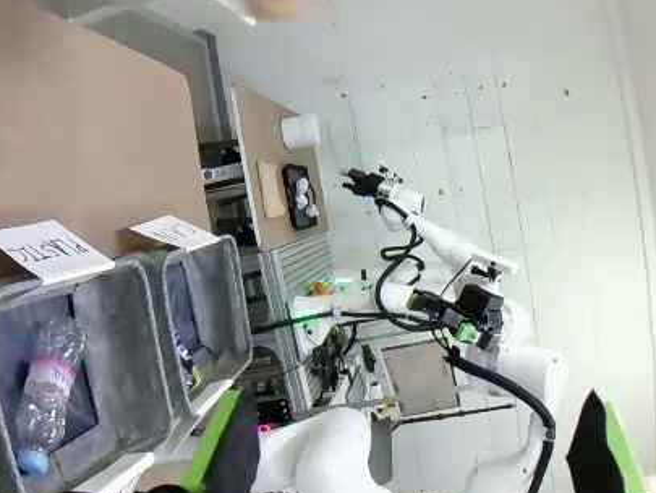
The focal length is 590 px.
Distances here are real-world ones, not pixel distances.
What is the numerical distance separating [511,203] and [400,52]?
1.04m

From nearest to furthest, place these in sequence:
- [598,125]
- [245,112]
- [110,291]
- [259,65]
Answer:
[110,291] → [245,112] → [598,125] → [259,65]

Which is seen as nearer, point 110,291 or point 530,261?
point 110,291

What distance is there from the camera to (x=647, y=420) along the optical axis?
9.536 feet

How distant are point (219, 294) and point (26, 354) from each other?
0.45 m

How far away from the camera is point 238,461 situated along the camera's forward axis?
12.6 centimetres

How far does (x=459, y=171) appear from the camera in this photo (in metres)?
3.14

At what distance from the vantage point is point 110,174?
32.05 inches

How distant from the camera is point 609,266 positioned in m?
2.93

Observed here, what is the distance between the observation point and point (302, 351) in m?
2.06

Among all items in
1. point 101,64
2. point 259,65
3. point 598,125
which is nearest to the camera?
point 101,64

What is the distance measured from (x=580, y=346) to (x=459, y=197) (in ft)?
3.52

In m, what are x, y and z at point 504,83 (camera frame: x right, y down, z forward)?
(0.952, -0.896, 3.027)

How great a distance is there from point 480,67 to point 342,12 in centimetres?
85.8

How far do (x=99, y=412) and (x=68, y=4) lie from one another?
6.643 ft

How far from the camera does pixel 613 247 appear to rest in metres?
2.91

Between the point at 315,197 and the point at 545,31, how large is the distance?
1.59 m

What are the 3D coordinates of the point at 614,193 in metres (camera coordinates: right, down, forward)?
(1.534, -0.293, 2.892)

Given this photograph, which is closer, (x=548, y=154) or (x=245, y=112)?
(x=245, y=112)

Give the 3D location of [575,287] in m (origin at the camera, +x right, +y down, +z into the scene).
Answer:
(1.343, 0.220, 2.992)

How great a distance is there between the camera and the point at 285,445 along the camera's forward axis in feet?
3.21

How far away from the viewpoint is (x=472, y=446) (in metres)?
3.13

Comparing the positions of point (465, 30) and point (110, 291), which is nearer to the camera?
point (110, 291)
